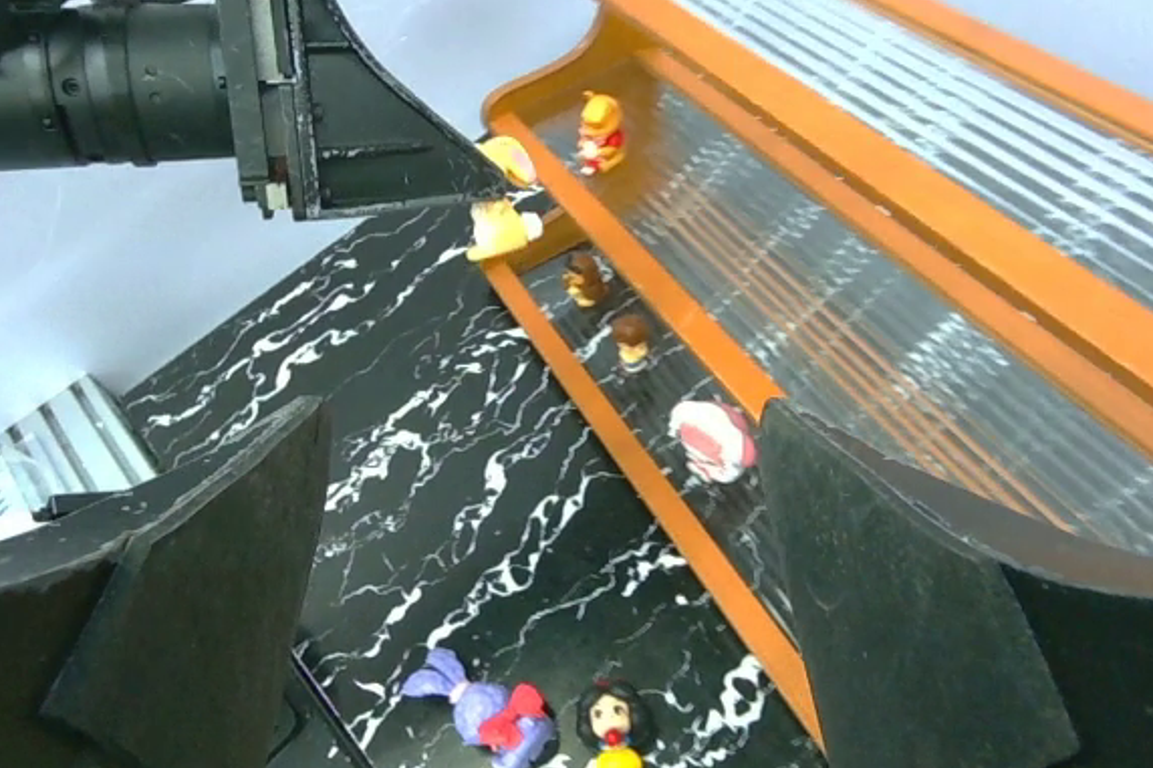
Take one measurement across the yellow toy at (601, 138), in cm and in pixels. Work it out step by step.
True span ≈ 4.9 cm
Endpoints: (601, 95), (601, 172)
Span in pixels = 172 − 95 = 77 px
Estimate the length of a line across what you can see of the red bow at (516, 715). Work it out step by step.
True span ≈ 3.9 cm
Endpoints: (489, 746), (538, 692)
Span in pixels = √((538 − 489)² + (746 − 692)²) = 73 px
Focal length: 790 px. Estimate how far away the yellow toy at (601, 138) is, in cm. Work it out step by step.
Depth = focal length × true span ÷ span in pixels = 790 × 4.9 ÷ 77 = 50.3 cm
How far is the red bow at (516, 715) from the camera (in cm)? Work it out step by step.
Depth = focal length × true span ÷ span in pixels = 790 × 3.9 ÷ 73 = 42.2 cm
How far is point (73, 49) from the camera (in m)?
0.264
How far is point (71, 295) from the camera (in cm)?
66.8
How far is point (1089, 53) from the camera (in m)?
0.624
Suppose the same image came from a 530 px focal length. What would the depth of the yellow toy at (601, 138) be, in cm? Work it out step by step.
Depth = focal length × true span ÷ span in pixels = 530 × 4.9 ÷ 77 = 33.7 cm
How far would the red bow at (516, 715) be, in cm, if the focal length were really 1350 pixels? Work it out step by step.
Depth = focal length × true span ÷ span in pixels = 1350 × 3.9 ÷ 73 = 72.1 cm
